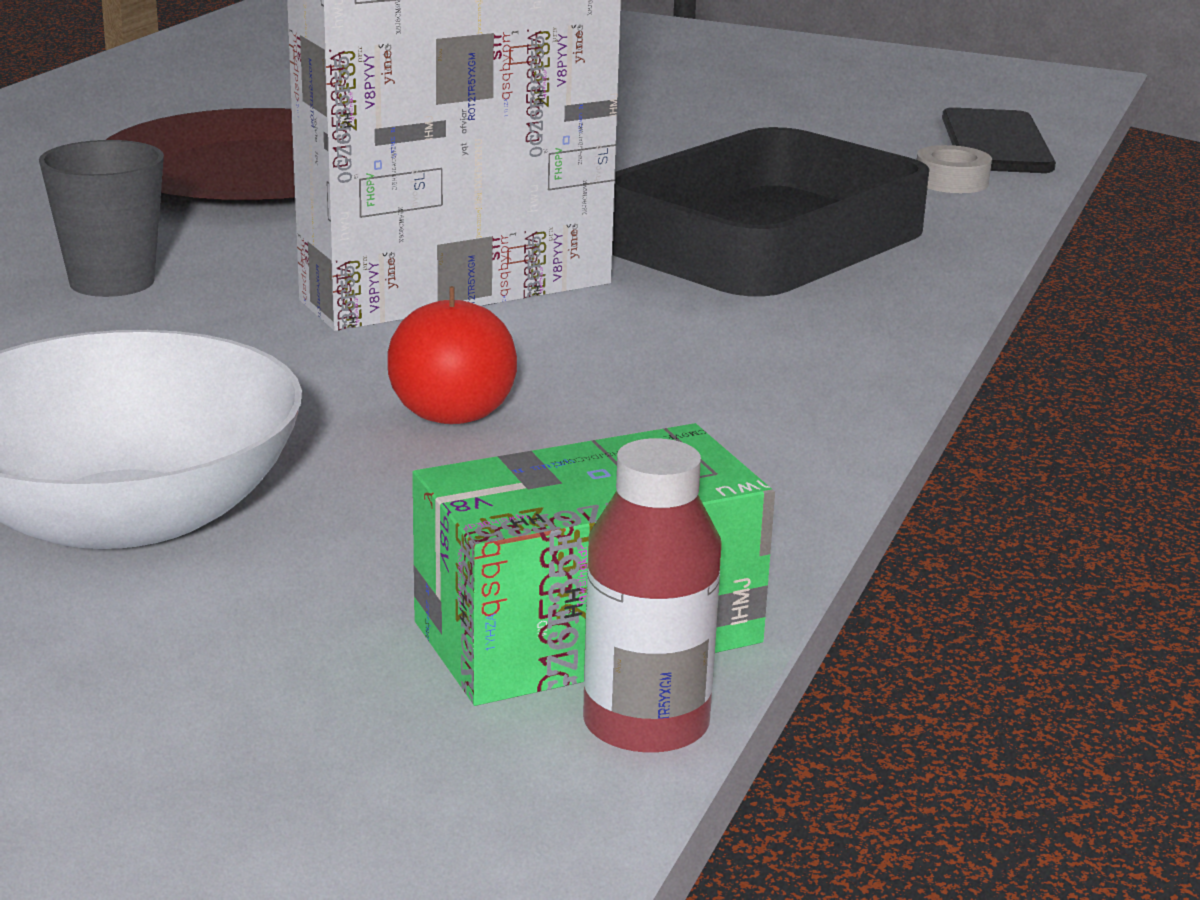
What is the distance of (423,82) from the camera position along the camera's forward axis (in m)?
1.042

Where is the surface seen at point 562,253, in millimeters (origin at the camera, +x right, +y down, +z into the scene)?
(-22, -116, 1131)

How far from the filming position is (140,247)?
1108mm

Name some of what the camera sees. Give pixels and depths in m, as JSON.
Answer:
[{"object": "phone", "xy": [1000, 138], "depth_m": 1.438}, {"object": "bowl", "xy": [136, 431], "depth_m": 0.919}]

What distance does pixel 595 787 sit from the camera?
69.3 centimetres

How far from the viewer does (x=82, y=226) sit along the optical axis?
1089 millimetres

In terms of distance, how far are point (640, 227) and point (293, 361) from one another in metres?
0.255

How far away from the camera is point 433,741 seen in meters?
0.716

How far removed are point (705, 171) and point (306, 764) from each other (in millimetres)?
677

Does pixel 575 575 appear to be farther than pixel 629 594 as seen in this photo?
Yes

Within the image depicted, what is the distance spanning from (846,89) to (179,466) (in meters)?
0.846

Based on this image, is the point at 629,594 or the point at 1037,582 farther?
the point at 1037,582

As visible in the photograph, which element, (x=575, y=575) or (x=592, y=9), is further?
(x=592, y=9)

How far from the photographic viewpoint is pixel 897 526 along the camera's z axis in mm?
938

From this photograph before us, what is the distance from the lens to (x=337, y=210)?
1.047 metres

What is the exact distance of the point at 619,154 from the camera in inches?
55.09

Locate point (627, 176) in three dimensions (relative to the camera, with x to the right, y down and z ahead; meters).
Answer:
(0.017, -0.174, 1.220)

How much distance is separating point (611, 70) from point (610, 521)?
0.475 meters
